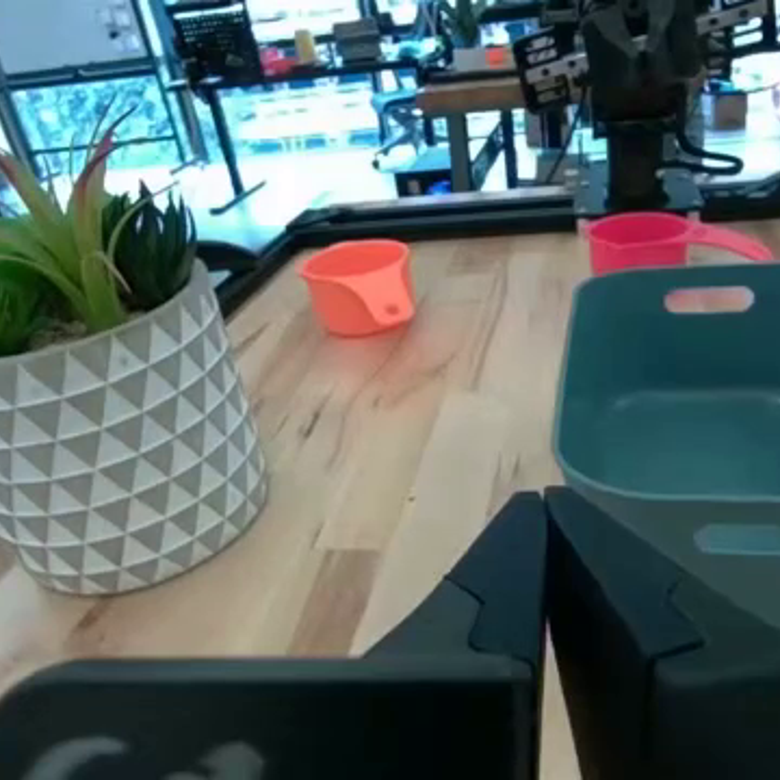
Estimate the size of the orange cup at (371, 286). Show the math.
Physical size ≈ 7.6 cm
Opposite edges: (310, 292), (409, 283)
Apparent size = sqrt((409 - 310)^2 + (292 - 283)^2) = 99 px
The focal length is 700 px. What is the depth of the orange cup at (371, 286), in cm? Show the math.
Depth = focal length * physical size / apparent size = 700 * 7.6 / 99 = 53.7 cm
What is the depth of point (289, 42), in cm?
302.2
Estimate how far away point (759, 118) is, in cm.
353.3
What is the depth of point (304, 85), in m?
3.08
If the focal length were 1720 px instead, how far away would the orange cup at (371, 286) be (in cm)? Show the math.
Depth = focal length * physical size / apparent size = 1720 * 7.6 / 99 = 132.0 cm
